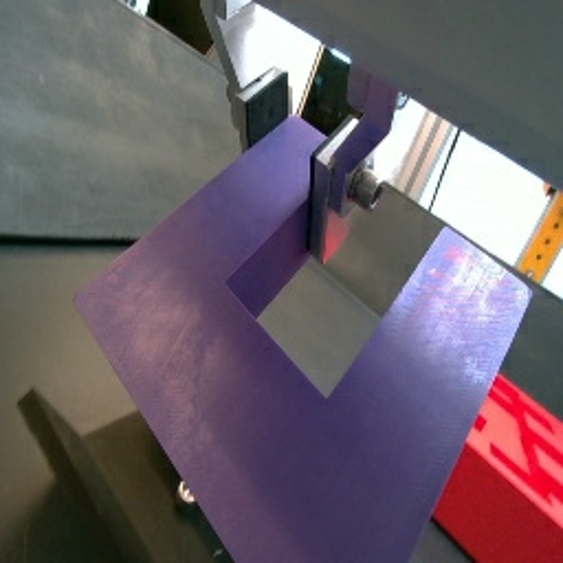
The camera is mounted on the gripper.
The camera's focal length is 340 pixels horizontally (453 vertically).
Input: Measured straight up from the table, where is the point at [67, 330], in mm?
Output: 0 mm
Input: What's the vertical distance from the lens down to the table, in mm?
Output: 141 mm
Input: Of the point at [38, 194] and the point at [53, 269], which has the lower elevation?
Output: The point at [53, 269]
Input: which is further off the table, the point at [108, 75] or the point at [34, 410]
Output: The point at [108, 75]
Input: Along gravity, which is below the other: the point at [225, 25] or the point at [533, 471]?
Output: The point at [533, 471]
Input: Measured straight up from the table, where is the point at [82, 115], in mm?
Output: 66 mm
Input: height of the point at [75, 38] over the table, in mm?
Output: 106 mm
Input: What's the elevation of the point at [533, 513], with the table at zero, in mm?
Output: 49 mm
